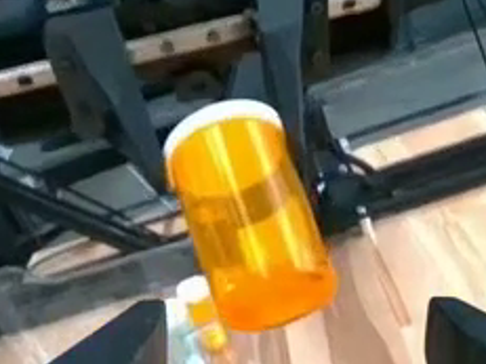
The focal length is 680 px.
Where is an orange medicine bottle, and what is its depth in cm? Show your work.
Position in the image: (257, 240)
Endpoints: (209, 106), (285, 323)
Apparent size = sqrt((285 - 209)^2 + (323 - 106)^2) = 230 px
Actual size: about 6.8 cm
Distance = focal length * actual size / apparent size = 680 * 6.8 / 230 = 20.1 cm
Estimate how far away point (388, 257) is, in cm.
62.8
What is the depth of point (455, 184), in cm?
68.2
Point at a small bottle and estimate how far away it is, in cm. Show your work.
Position in the image: (211, 344)
Endpoints: (188, 278), (215, 353)
Apparent size = sqrt((215 - 188)^2 + (353 - 278)^2) = 80 px
Actual size: about 6.7 cm
Distance = focal length * actual size / apparent size = 680 * 6.7 / 80 = 57.0 cm
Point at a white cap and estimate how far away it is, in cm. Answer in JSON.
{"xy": [188, 291], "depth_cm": 56.8}
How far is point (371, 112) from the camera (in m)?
3.195
